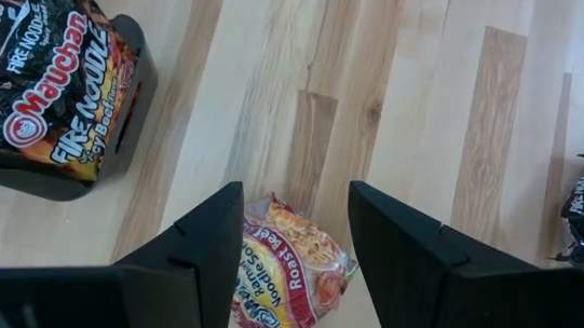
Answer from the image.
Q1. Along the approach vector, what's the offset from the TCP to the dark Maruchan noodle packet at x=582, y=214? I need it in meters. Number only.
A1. 0.173

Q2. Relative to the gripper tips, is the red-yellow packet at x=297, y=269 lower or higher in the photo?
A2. Lower.

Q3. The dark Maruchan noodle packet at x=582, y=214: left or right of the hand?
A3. right

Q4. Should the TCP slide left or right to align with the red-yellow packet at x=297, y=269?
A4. right

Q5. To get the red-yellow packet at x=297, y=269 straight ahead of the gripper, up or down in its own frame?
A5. down

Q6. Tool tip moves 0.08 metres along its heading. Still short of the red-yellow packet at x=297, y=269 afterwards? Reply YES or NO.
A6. YES.

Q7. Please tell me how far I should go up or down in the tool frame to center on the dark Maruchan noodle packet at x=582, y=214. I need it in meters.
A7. down: 0.115

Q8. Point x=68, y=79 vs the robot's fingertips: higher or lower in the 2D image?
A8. Higher.

